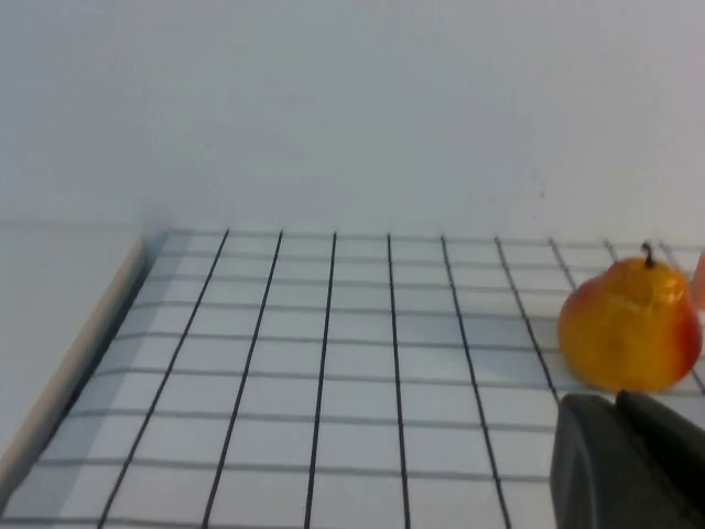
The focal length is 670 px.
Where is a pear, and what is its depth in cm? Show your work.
Position in the image: (630, 325)
Edge pixels: (597, 275), (670, 387)
Span in pixels = √((670 - 597)² + (387 - 275)²) = 134 px
Physical span ≈ 7.1 cm
Distance = focal length × physical span / span in pixels = 670 × 7.1 / 134 = 35.5 cm
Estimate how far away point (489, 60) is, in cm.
46.0
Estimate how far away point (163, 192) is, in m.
0.518
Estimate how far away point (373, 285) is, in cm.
47.1
